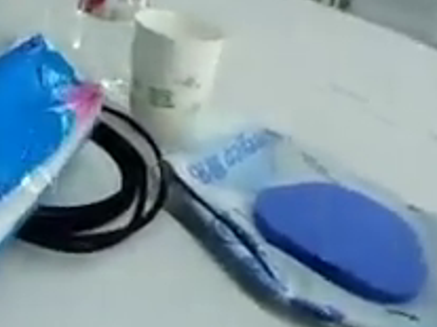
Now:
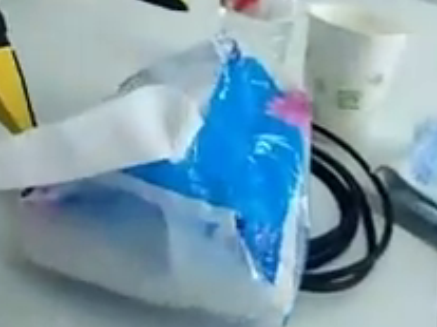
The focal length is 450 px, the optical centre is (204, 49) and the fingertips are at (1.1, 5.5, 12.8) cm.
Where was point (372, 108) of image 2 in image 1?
[189, 108]
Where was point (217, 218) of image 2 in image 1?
out of view
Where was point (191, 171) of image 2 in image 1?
out of view
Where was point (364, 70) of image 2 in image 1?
[174, 71]
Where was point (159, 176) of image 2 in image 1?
out of view
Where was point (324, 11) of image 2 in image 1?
[146, 16]
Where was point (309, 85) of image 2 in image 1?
[130, 80]
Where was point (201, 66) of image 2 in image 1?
[1, 51]
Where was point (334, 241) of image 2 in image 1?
[98, 212]
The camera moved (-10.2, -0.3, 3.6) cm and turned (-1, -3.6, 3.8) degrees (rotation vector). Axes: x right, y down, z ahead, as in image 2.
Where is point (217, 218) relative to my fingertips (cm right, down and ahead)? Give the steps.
Match in image 1: out of view, so can't triangulate
Estimated depth ≈ 12.7 cm
Right of the camera ≈ 0.4 cm
Down from the camera ≈ 5.1 cm
From the fingertips = (right, down, depth) − fingertips = (0.4, 5.1, 12.7) − (1.1, 5.5, 12.8) = (-0.7, -0.4, -0.1) cm
Would the fingertips close on that exact spot? yes
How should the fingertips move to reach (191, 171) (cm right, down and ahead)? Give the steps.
Match in image 1: out of view, so can't triangulate
Estimated depth ≈ 13.9 cm
Right of the camera = (x − centre x) × depth ÷ focal length = (191 − 204) × 13.9 ÷ 450 = -0.4 cm
Down from the camera = (y − centre y) × depth ÷ focal length = (171 − 49) × 13.9 ÷ 450 = 3.8 cm
From the fingertips = (right, down, depth) − fingertips = (-0.4, 3.8, 13.9) − (1.1, 5.5, 12.8) = (-1.5, -1.7, 1.1) cm
Would the fingertips close on that exact spot? maybe
